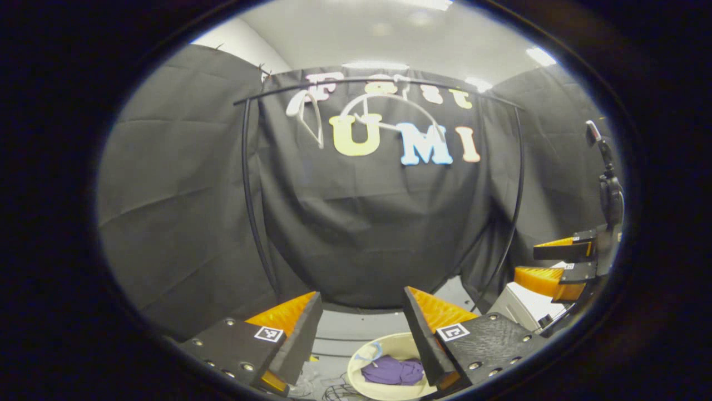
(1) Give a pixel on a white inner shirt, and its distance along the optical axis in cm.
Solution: I don't see a white inner shirt.
